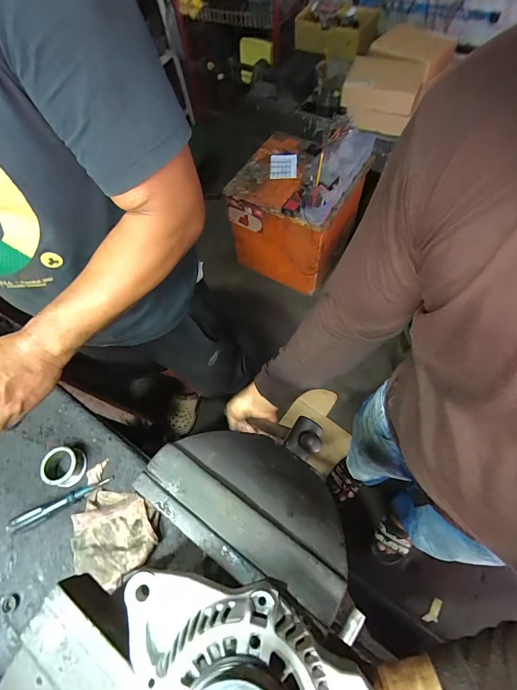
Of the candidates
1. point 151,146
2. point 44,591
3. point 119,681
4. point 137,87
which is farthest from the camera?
point 44,591

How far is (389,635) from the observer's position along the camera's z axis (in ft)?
3.213

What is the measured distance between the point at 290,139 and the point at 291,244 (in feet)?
1.597

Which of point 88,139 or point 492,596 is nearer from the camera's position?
point 88,139

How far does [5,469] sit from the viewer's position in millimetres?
579

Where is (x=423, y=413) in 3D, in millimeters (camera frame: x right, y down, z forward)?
(177, 73, 350)

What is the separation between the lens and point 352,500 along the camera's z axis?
1.164 meters

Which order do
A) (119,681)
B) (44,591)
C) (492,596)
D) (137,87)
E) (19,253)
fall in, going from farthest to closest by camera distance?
(492,596)
(44,591)
(19,253)
(137,87)
(119,681)

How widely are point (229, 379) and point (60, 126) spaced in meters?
0.699

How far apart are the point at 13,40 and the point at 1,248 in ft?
0.757

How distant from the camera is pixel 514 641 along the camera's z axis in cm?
25.3

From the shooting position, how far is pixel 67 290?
0.405 meters

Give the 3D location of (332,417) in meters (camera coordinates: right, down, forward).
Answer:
(0.298, 0.292, 1.319)

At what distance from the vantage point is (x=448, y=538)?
646 millimetres

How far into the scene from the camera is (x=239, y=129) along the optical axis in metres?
1.515

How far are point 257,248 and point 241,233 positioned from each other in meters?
0.098

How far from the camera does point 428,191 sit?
0.760ft

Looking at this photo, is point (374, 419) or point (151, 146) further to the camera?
point (374, 419)

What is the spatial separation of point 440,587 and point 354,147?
1.585 m

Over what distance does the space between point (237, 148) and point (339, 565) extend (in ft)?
5.856

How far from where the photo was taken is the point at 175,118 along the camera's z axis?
0.365 meters

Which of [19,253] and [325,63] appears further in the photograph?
[325,63]

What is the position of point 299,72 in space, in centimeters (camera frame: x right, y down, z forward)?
(16.4, -108.6, 130.7)
